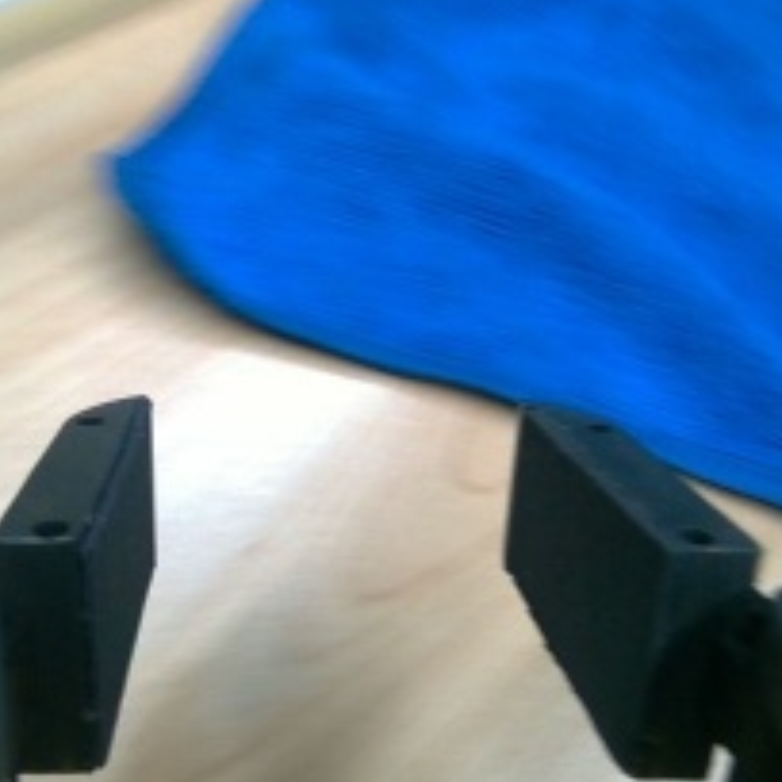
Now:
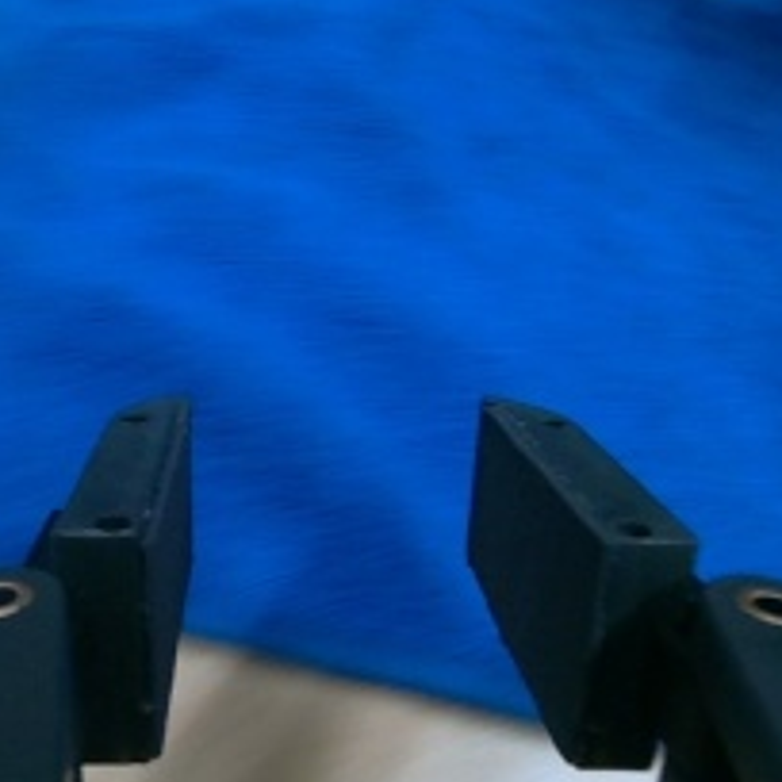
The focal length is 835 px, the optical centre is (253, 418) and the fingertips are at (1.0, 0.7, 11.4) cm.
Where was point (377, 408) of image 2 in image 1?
[746, 291]
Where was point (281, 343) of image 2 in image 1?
[656, 227]
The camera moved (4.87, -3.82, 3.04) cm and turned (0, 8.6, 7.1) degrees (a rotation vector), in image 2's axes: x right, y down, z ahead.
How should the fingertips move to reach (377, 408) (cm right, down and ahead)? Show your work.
In image 1: (746, 291)
Lens distortion: small
Without the rotation = (746, 291) rotated by (0, -8.6, -7.1) degrees = (572, 252)
Shift in x = 572 - 377 = 195 px
Pixels from centre = 572 - 253 = 319 px
Depth = (focal length * move right - pixels from centre * move ahead) / shift = (835 * 4.87 - 319 * 3.04) / 195 = (4066.45 - 969.76) / 195 = 3096.69 / 195 = 15.9 cm
Right of the camera = (x - centre x) * depth / focal length = (377 - 253) * 15.9 / 835 = 2.4 cm
Down from the camera = (y - centre y) * depth / focal length = (408 - 418) * 15.9 / 835 = -0.2 cm
Offset = (right, down, depth) - fingertips = (2.4, -0.2, 15.9) - (1.0, 0.7, 11.4) = (1.4, -0.9, 4.5) cm
Between the fingers? no
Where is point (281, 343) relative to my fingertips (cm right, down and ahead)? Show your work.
In image 1: (656, 227)
Lens distortion: small
Without the rotation = (656, 227) rotated by (0, -8.6, -7.1) degrees = (487, 199)
Shift in x = 487 - 281 = 206 px
Pixels from centre = 487 - 253 = 234 px
Depth = (focal length * move right - pixels from centre * move ahead) / shift = (835 * 4.87 - 234 * 3.04) / 206 = (4066.45 - 711.36) / 206 = 3355.09 / 206 = 16.3 cm
Right of the camera = (x - centre x) * depth / focal length = (281 - 253) * 16.3 / 835 = 0.5 cm
Down from the camera = (y - centre y) * depth / focal length = (343 - 418) * 16.3 / 835 = -1.5 cm
Offset = (right, down, depth) - fingertips = (0.5, -1.5, 16.3) - (1.0, 0.7, 11.4) = (-0.5, -2.2, 4.9) cm
Between the fingers? no
